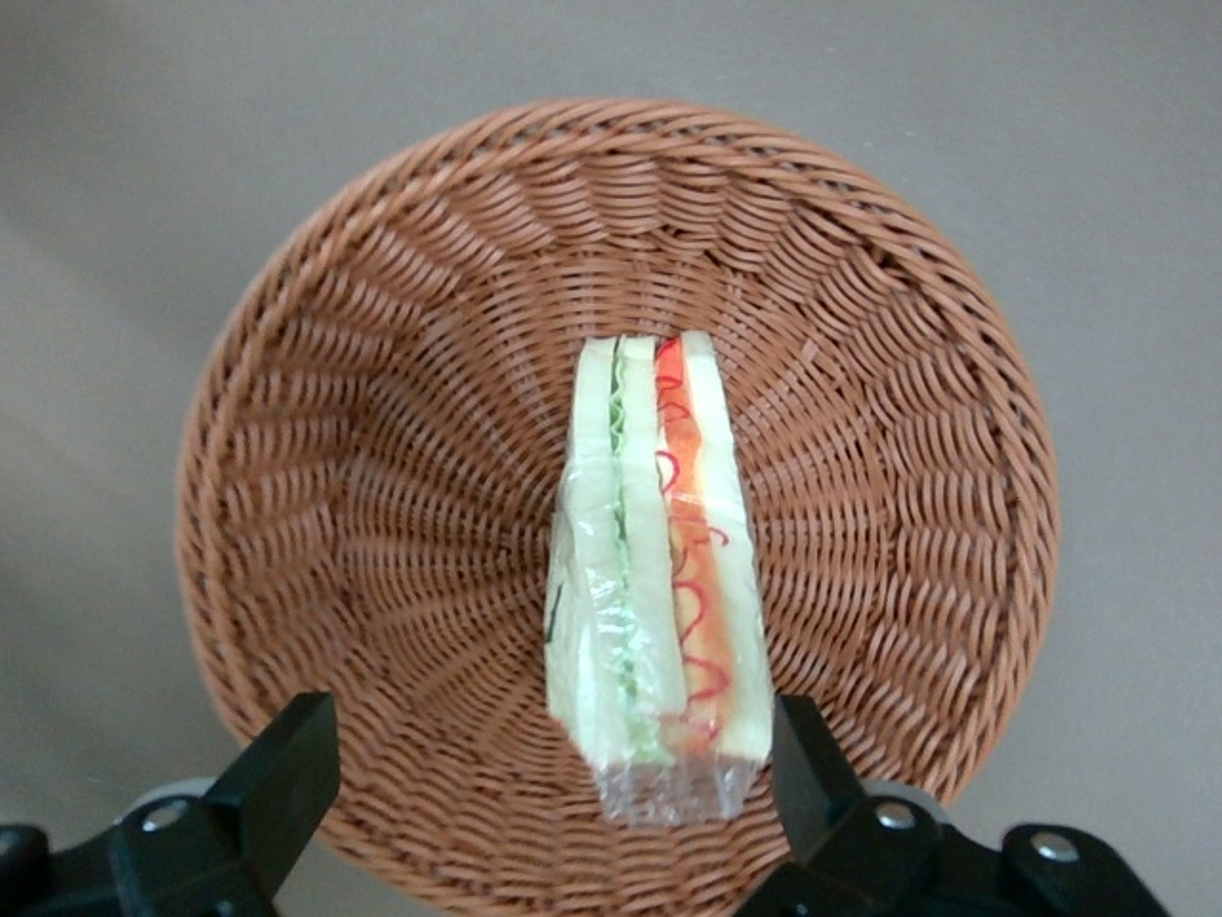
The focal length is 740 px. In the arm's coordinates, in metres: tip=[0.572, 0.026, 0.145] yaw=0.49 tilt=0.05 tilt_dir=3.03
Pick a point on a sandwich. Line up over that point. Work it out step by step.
Sandwich: pixel (655, 574)
Going straight down, the gripper lands at: (573, 651)
Offset right in the picture ≈ 0.022 m
Offset up in the picture ≈ 0.018 m
Picture right, in the arm's axes = (cos(yaw), sin(yaw)) = (cos(0.49), sin(0.49)) = (0.882, 0.471)
Picture up, in the arm's axes = (-sin(yaw), cos(yaw)) = (-0.471, 0.882)
Move = offset right × picture right + offset up × picture up = 0.022 × (0.882, 0.471) + 0.018 × (-0.471, 0.882) = (0.011, 0.026) m
Goal = tip + move = (0.572, 0.026) + (0.011, 0.026) = (0.583, 0.052) m
Length of the move = √(0.011² + 0.026²) = 0.028 m
Already lined up (within 0.02 m)? 0.028 ≥ 0.02, so no
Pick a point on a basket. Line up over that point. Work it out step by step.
Basket: pixel (382, 438)
Going straight down, the gripper lands at: (573, 651)
Offset right in the picture ≈ -0.081 m
Offset up in the picture ≈ 0.048 m
Picture right, in the arm's axes = (cos(yaw), sin(yaw)) = (cos(0.49), sin(0.49)) = (0.882, 0.471)
Picture up, in the arm's axes = (-sin(yaw), cos(yaw)) = (-0.471, 0.882)
Move = offset right × picture right + offset up × picture up = -0.081 × (0.882, 0.471) + 0.048 × (-0.471, 0.882) = (-0.094, 0.004) m
Goal = tip + move = (0.572, 0.026) + (-0.094, 0.004) = (0.478, 0.030) m
Length of the move = √((-0.094)² + 0.004²) = 0.094 m
Already lined up (within 0.02 m)? 0.094 ≥ 0.02, so no
